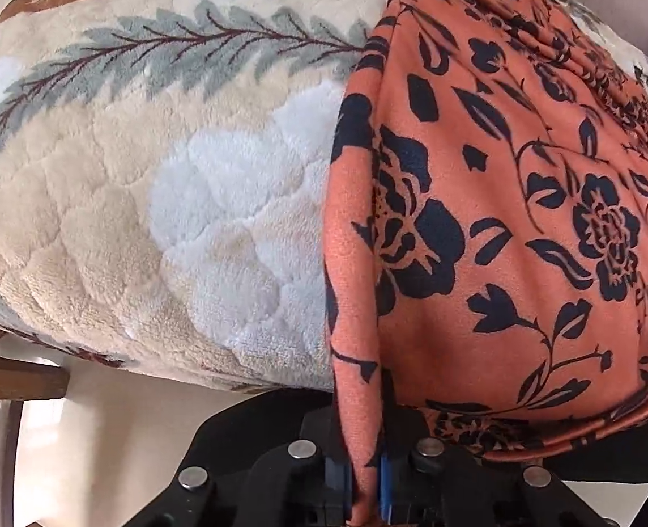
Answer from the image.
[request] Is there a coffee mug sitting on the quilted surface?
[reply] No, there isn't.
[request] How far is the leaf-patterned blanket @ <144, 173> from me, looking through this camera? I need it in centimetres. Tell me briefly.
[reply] 10.6 cm.
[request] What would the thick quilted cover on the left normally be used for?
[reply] Covering a bed or seat
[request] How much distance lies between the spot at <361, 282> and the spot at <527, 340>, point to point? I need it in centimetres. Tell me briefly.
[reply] Roughly 8.1 cm.
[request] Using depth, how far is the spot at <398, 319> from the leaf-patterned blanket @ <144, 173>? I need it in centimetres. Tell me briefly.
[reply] Roughly 9.9 cm.
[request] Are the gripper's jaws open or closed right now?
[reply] The gripper is closed, with a fold of fabric pinched between its jaws.
